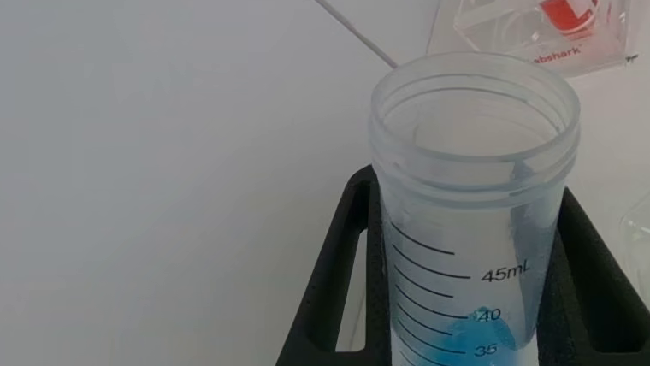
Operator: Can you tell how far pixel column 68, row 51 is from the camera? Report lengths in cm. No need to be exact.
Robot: approx. 32 centimeters
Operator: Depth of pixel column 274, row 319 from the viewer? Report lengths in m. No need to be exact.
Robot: approx. 0.37 meters
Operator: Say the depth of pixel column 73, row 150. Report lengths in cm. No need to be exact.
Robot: approx. 31 centimeters
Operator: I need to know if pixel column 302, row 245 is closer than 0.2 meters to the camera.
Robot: no
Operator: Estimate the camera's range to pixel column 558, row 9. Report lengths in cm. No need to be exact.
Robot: approx. 30 centimeters
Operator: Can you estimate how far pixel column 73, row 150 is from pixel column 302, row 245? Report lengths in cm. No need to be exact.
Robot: approx. 15 centimeters
